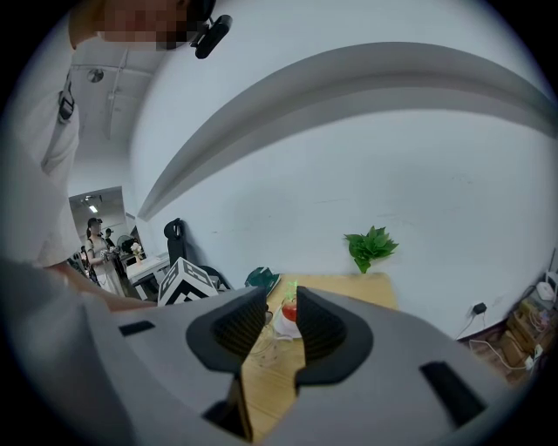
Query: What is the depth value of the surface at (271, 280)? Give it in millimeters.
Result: Looks like 544 mm.
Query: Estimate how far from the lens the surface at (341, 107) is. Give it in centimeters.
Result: I'd estimate 36.1 cm.
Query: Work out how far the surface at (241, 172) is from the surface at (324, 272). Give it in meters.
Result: About 0.611 m apart.
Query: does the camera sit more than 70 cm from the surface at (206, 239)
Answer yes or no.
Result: yes
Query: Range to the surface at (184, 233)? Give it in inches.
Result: It's 42.0 in away.
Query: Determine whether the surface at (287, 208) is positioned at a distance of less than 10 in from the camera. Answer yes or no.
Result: no
